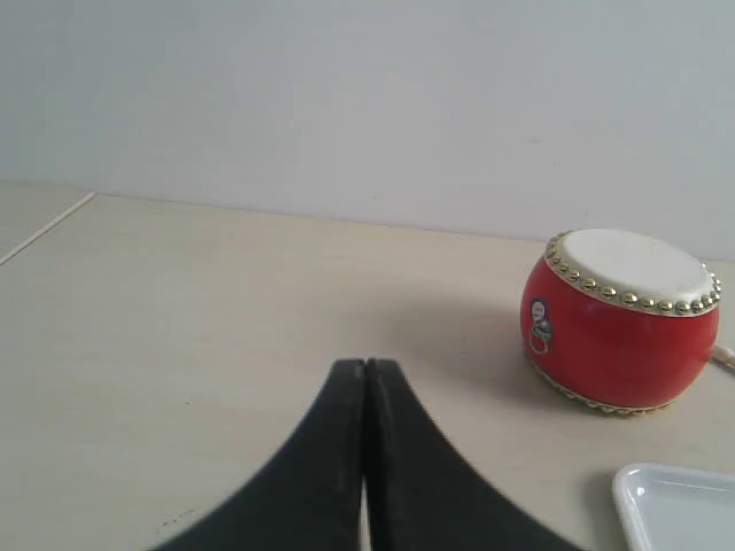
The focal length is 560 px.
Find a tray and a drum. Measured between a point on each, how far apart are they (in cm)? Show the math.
Tray: at (678, 505), depth ≈ 36.0 cm
Drum: at (620, 323), depth ≈ 39.1 cm
Gap in the image plane ≈ 11.3 cm
Depth gap = 39.1 - 36.0 = 3.1 cm
Distance = sqrt(gap in the image plane^2 + depth gap^2) = sqrt(11.3^2 + 3.1^2) = 11.7 cm
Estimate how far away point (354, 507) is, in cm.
6.9
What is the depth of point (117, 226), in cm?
65.1
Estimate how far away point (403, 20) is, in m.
0.603
